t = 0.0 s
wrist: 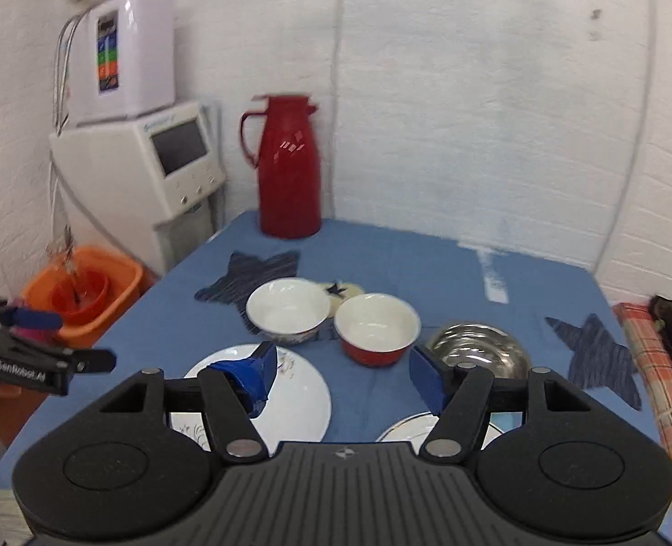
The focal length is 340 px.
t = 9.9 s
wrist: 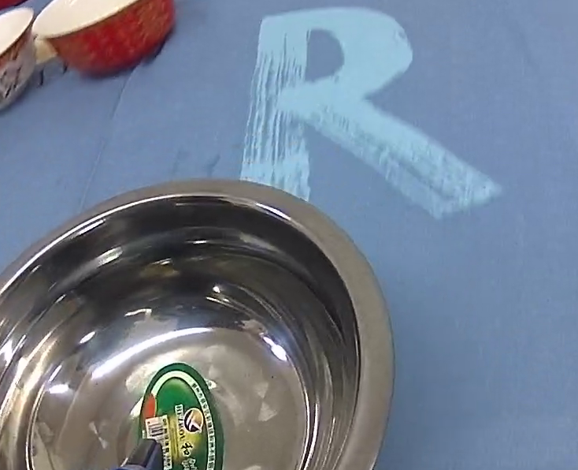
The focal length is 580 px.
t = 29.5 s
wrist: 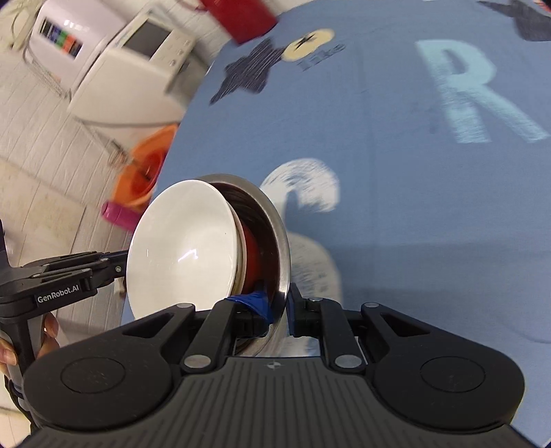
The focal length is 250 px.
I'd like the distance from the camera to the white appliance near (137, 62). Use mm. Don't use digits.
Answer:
five hundred millimetres
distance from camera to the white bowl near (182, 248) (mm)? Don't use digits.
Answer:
one hundred eighty-one millimetres
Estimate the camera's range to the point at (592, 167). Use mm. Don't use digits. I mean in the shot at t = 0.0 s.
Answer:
five hundred fifty-three millimetres
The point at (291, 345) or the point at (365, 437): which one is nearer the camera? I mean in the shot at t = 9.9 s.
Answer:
the point at (365, 437)
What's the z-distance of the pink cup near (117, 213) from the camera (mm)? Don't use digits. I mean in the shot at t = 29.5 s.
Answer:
six hundred twenty-one millimetres
